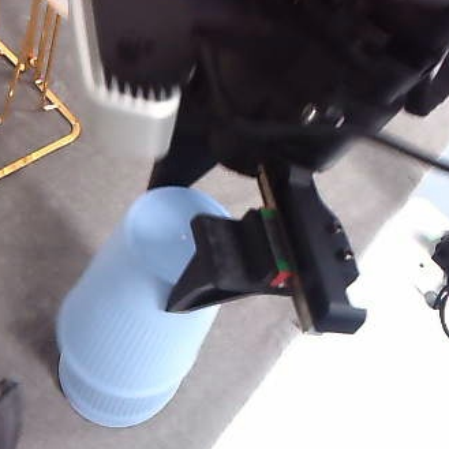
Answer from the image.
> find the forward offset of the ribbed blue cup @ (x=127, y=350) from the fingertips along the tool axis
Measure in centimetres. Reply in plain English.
19.2cm or so.
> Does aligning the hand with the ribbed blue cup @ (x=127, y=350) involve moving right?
no
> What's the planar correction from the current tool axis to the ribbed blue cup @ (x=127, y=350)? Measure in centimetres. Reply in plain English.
It's 7.1cm to the left and 10.2cm down.
